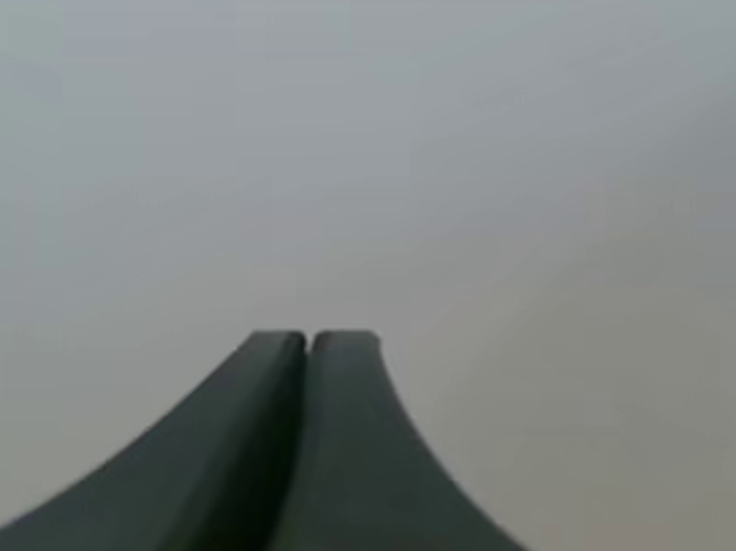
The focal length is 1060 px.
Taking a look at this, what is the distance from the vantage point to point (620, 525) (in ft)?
1.85

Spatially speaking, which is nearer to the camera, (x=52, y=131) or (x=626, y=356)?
(x=52, y=131)

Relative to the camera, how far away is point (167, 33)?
471 millimetres

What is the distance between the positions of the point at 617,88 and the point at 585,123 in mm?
23

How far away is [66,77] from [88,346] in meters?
0.13

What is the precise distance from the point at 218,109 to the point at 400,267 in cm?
11.5

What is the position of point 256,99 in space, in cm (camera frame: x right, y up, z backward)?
(-5.1, 8.2, -48.5)

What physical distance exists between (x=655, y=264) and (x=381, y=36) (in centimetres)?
18.0

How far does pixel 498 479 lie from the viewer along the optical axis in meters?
0.55

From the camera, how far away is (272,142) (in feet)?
1.61

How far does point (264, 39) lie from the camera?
1.561 feet

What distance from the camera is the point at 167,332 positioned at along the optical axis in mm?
515

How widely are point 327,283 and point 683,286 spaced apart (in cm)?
17.9

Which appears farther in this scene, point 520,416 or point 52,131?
point 520,416

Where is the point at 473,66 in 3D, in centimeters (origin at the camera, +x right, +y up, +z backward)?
(5.0, 9.9, -49.0)

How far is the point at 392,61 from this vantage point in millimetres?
485

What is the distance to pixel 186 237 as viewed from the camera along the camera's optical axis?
19.77 inches

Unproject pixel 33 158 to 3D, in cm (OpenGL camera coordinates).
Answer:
(-15.0, 5.4, -48.3)

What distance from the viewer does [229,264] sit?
0.51 m

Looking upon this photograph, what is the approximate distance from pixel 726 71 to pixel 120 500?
477 millimetres
